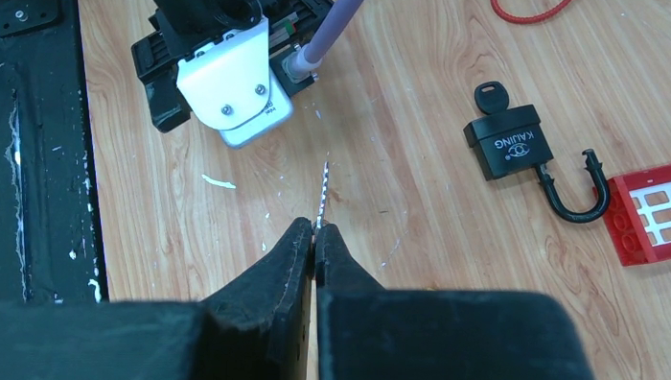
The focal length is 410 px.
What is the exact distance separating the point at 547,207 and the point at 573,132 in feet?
0.23

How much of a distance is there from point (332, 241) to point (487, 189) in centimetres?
25.3

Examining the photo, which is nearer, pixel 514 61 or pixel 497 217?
pixel 497 217

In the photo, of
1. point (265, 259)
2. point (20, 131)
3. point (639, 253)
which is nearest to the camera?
point (265, 259)

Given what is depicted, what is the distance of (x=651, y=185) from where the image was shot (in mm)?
323

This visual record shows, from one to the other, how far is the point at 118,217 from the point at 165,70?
0.15 metres

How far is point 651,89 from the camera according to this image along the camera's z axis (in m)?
0.35

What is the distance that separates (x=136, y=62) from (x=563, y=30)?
1.184ft

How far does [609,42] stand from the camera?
361 millimetres

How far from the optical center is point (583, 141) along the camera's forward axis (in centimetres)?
34.1

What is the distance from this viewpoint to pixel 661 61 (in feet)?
1.16

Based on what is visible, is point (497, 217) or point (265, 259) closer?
point (265, 259)

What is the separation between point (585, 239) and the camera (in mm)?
322

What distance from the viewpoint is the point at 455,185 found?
0.34 m

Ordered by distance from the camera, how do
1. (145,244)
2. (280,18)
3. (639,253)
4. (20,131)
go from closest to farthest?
(280,18)
(639,253)
(145,244)
(20,131)

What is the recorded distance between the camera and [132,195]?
364 millimetres

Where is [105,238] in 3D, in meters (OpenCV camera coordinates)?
(-0.200, 0.042, 0.356)

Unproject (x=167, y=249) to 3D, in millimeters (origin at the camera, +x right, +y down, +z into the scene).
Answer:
(-143, 51, 349)

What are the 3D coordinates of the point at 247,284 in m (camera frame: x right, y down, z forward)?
(-0.019, 0.020, 0.089)

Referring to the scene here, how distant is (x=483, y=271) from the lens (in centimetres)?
32.2

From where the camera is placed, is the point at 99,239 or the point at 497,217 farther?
the point at 99,239

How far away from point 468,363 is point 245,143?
197mm

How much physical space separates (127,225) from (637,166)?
43.2 cm
